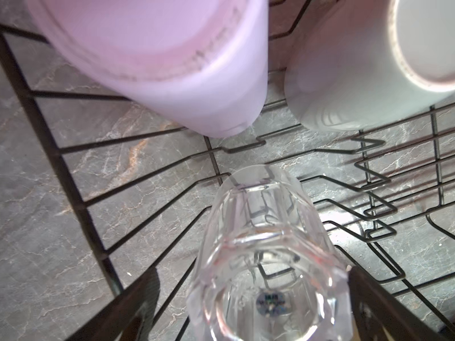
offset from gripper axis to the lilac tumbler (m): 0.02 left / 0.09 up
